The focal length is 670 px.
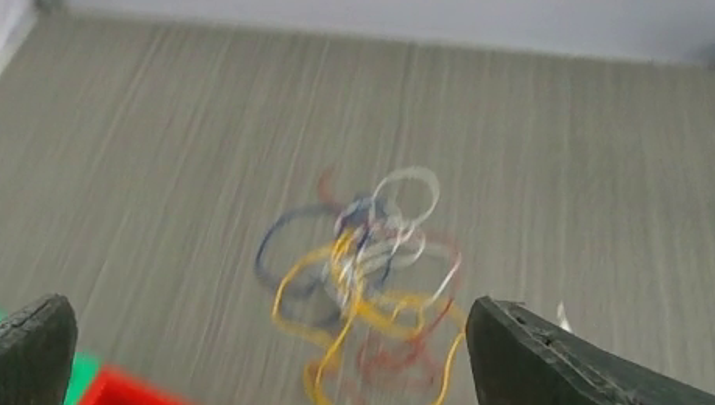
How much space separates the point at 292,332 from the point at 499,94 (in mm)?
297

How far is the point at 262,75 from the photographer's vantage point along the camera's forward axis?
0.65m

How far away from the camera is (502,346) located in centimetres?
13.0

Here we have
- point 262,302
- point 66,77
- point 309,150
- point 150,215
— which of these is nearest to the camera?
point 262,302

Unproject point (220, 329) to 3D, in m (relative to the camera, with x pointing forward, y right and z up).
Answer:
(0.489, -0.102, -0.094)

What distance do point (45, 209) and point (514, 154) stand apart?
15.92 inches

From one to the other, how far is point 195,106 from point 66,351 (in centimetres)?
51.6

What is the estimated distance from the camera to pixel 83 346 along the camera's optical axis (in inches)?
18.92

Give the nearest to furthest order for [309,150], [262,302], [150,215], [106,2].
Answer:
[262,302] < [150,215] < [309,150] < [106,2]

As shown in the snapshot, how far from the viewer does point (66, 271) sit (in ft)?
1.70

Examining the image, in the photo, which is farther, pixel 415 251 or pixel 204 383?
pixel 415 251

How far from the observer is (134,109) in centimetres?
62.8

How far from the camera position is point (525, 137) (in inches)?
23.59

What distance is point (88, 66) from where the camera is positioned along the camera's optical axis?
66.5 cm

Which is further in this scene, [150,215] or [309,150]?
[309,150]

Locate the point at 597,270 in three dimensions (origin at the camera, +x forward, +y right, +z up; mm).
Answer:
(519, 178, -51)

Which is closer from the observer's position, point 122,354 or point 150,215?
point 122,354

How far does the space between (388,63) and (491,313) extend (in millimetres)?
543

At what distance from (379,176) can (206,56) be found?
9.09 inches

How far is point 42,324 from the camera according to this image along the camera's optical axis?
122 mm

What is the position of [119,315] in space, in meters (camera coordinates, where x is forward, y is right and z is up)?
(0.496, -0.182, -0.086)

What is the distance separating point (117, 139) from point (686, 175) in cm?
48.9

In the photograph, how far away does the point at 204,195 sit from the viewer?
56.5 cm
